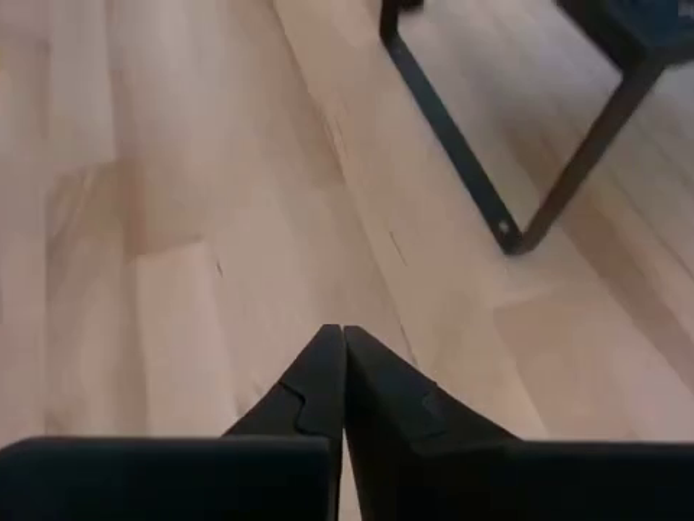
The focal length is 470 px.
In the real scene, the surface at 278,424 and the surface at 201,288 are separated by 20.6 cm, point to point.
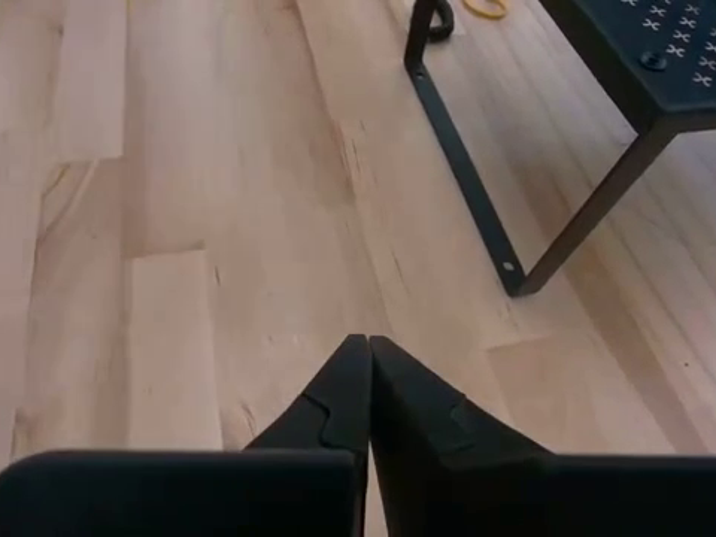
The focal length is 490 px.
In the real scene, the surface at 245,136 and the surface at 715,108 are separated by 24.9 cm, point to point.
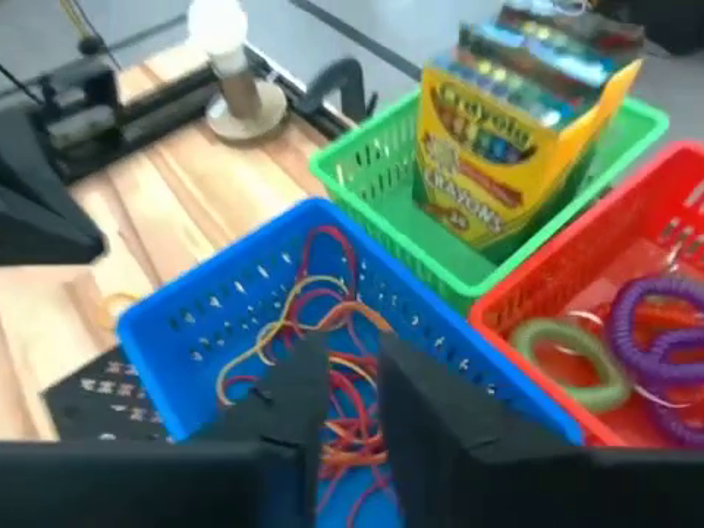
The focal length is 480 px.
In the real scene, the surface at 687,87 and the surface at 317,106 are separated by 191.4 cm, point to point.
